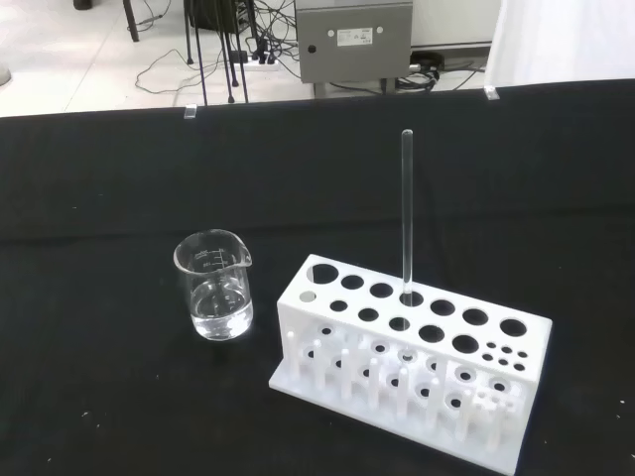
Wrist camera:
Prompt: Compute the depth of the white rack near (412, 366) in camera coordinates.
[A] 140 cm
[B] 53 cm
[C] 86 cm
[D] 226 cm
Response: [B]

Prompt: How far from the camera would you say the spot at pixel (171, 380) is?
[A] 105 cm
[B] 19 cm
[C] 59 cm
[D] 33 cm
Response: [C]

Prompt: Which object, the spot at pixel (297, 88) or the spot at pixel (573, 403), has more distance to the camera?
[A] the spot at pixel (297, 88)
[B] the spot at pixel (573, 403)
Response: [A]

Prompt: What's the depth to the spot at pixel (365, 360)?
[A] 97 cm
[B] 33 cm
[C] 56 cm
[D] 168 cm
Response: [C]

Prompt: What distance is the spot at pixel (36, 44) from the camera at?
[A] 141 cm
[B] 468 cm
[C] 210 cm
[D] 313 cm
Response: [D]

